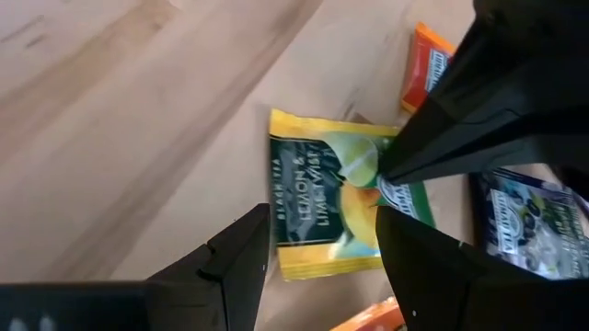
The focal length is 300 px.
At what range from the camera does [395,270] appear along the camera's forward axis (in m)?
0.089

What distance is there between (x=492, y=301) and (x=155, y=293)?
5.4 centimetres

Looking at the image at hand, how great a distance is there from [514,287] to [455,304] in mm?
18

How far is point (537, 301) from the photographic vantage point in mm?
43

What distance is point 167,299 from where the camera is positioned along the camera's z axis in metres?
0.038

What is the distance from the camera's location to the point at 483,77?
0.115m

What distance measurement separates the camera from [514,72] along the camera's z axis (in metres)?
0.105

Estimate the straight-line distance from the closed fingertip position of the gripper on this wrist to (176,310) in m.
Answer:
0.074

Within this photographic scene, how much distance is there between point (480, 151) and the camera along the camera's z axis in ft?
0.380

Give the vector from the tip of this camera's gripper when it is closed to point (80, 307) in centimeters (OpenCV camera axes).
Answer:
(-3.6, -0.2, -7.5)

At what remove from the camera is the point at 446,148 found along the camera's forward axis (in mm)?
116

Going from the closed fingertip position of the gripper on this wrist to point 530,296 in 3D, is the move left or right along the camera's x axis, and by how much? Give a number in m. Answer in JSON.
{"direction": "right", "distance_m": 0.024}

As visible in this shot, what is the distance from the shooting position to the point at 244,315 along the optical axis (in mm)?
74

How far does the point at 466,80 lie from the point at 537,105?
26 mm

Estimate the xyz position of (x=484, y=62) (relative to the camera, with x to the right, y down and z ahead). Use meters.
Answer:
(0.071, -0.041, 0.114)

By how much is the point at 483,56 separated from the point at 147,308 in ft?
0.438

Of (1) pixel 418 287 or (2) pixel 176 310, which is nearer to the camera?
(2) pixel 176 310

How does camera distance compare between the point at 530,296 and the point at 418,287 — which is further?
the point at 418,287

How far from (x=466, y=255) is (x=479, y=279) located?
0.011 meters

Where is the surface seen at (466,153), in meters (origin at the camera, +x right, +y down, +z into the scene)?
(0.066, -0.006, 0.117)

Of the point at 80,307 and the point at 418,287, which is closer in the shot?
the point at 80,307

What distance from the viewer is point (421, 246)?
7.4 cm

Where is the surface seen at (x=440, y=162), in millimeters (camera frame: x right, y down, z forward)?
(57, -2, 120)

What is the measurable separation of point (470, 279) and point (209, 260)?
0.177 ft
